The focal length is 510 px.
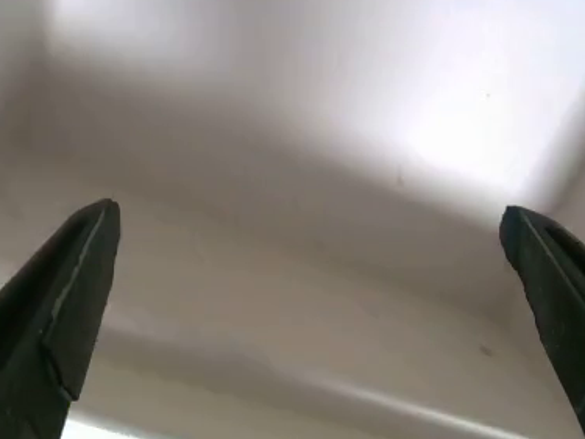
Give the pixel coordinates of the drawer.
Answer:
[295, 124]

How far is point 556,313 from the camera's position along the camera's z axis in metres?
0.104

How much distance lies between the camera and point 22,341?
0.080 meters

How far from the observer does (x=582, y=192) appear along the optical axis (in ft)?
0.977

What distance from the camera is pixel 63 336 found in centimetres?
8.9

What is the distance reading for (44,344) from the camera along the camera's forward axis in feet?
0.271

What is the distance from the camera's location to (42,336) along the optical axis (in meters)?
0.083

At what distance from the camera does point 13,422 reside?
0.074m
